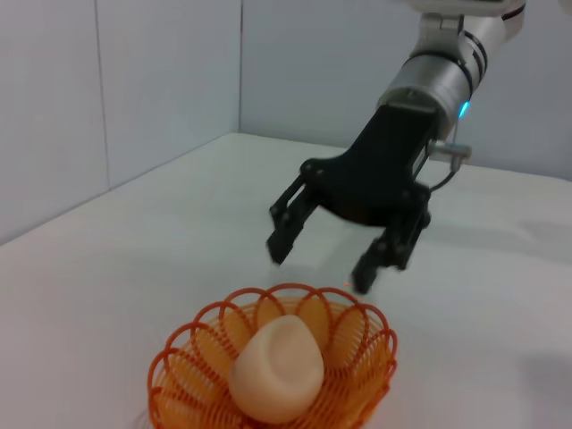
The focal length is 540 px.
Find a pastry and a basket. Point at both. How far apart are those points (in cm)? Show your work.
Pastry: pixel (275, 371), depth ~ 31.9 cm
Basket: pixel (174, 357), depth ~ 33.6 cm
Gap in the image plane ~ 6.2 cm
Depth gap = 33.6 - 31.9 = 1.7 cm
Distance = sqrt(gap in the image plane**2 + depth gap**2) = sqrt(6.2**2 + 1.7**2) = 6.4 cm
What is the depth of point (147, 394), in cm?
36.9
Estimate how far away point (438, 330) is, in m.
0.462
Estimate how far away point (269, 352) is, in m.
0.324
